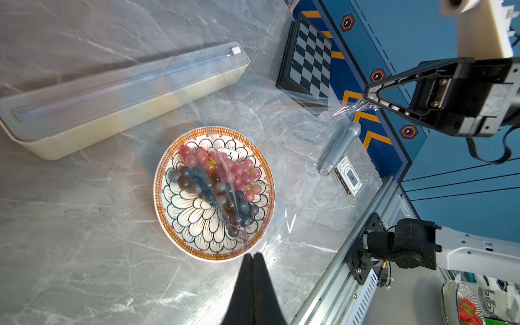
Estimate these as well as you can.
**Question:** Which way along the image's horizontal axis does the plate at pixel (194, 227) need to go to meet the grey cylinder? Reply with left or right.
**Answer:** right

**Question:** Hey, quick question: would the plate at pixel (194, 227) be narrow enough for the gripper if the fingers open to 500 mm? (yes/no)
**Answer:** yes

**Question:** In the image, to move the plate at pixel (194, 227) to the grey cylinder, is the direction down or up?
**Answer:** up

**Question:** Which is it for the grey cylinder to reach the plate at pixel (194, 227): farther from the camera, or closer to it?
**Answer:** closer

